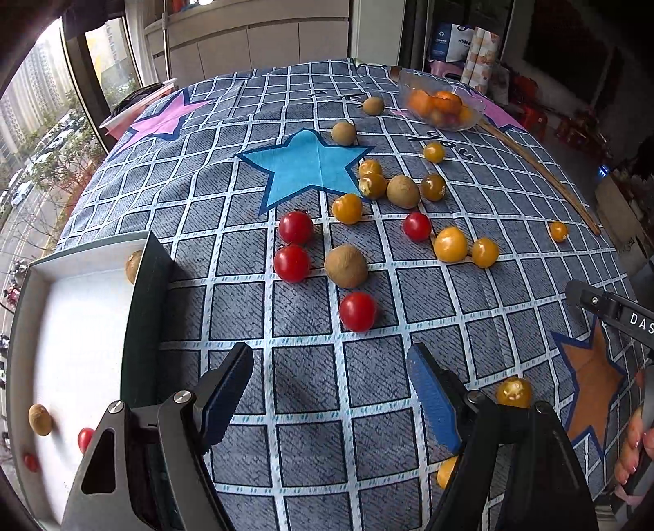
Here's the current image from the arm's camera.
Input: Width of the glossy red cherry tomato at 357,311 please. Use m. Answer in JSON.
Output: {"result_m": 0.022}
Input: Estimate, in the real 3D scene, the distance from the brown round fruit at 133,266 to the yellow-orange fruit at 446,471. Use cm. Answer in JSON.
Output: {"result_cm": 22.2}
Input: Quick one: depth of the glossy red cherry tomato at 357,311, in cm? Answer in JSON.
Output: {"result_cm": 12.9}
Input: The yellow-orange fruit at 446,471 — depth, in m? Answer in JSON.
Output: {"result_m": 0.090}
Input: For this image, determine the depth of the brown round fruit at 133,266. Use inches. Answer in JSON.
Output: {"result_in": 5.1}
